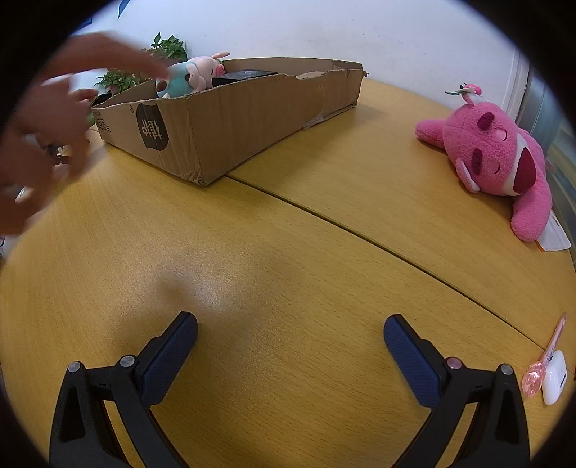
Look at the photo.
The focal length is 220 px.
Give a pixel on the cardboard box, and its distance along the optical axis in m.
column 230, row 122, 0.152 meters
